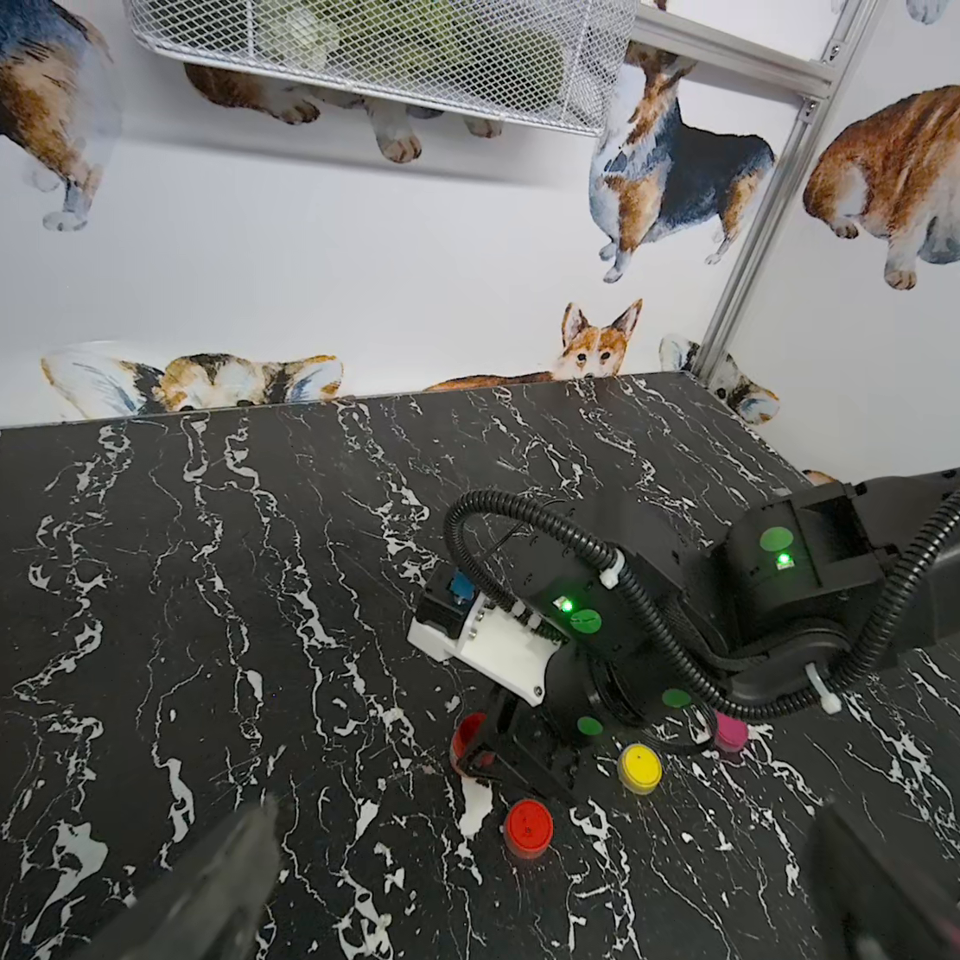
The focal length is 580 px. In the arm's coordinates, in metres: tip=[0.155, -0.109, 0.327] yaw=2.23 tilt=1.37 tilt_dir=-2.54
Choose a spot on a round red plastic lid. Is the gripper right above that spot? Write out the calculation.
Round red plastic lid: at (525, 818)
Spot straight below the gripper: below the image
Error right in the image ≈ 0.067 m
Error up in the image ≈ 0.144 m
Image right, in the arm's axes = (cos(yaw), sin(yaw)) = (cos(2.23), sin(2.23)) = (-0.612, 0.790)
Image up, in the arm's axes = (-sin(yaw), cos(yaw)) = (-0.790, -0.612)
Move = error right × image right + error up × image up = 0.067 × (-0.612, 0.790) + 0.144 × (-0.790, -0.612) = (-0.155, -0.035) m
Goal = tip + move = (0.155, -0.109) + (-0.155, -0.035) = (0.000, -0.144) m
Length of the move = √((-0.155)² + (-0.035)²) = 0.159 m
Lined up (within 0.02 m)? 0.159 ≥ 0.02, so no
